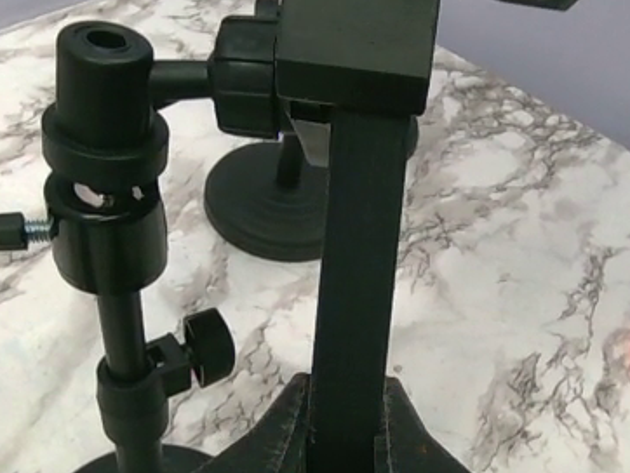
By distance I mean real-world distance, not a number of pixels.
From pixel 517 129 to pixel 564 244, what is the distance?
14.7 cm

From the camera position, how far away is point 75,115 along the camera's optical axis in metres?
0.15

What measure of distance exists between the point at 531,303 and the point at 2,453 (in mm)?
341

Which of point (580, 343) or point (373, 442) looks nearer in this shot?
point (373, 442)

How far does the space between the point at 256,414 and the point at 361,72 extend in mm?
304

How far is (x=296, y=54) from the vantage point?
10.5 cm

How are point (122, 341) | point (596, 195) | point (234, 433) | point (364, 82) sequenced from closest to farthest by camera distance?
point (364, 82) < point (122, 341) < point (234, 433) < point (596, 195)

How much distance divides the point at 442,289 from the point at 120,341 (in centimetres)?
31.4

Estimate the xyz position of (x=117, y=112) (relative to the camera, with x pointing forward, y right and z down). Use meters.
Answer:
(0.146, -0.040, -0.025)

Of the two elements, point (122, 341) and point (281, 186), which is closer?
point (122, 341)

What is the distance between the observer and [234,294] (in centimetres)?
43.9

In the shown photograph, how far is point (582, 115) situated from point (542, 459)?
41.4 centimetres

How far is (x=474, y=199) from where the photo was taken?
0.55 meters

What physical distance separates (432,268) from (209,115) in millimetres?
221

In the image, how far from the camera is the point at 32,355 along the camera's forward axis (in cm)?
38.7

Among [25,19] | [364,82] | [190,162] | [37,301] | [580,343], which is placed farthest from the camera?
[25,19]

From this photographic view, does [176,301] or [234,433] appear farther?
[176,301]

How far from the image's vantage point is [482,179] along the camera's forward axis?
0.57 m

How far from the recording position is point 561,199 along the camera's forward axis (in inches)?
22.27

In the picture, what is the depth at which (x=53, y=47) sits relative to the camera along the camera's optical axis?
60.0 cm

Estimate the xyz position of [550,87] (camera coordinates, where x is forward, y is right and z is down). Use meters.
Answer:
(0.688, 0.239, -0.150)

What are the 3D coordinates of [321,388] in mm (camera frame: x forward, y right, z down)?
(117, 1, 26)

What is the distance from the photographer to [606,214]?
56.0 cm
